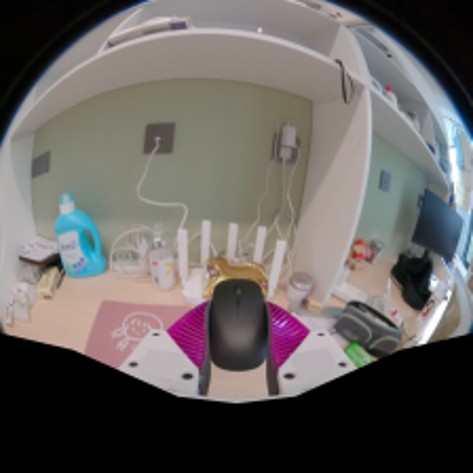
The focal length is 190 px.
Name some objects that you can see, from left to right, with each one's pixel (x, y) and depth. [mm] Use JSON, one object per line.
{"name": "pink mouse pad", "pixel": [119, 328], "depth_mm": 325}
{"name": "white plastic bottle", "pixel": [161, 258], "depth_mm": 439}
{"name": "gold figurine", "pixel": [218, 269], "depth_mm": 436}
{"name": "white power adapter", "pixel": [288, 142], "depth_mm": 469}
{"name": "green packet", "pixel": [353, 351], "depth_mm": 294}

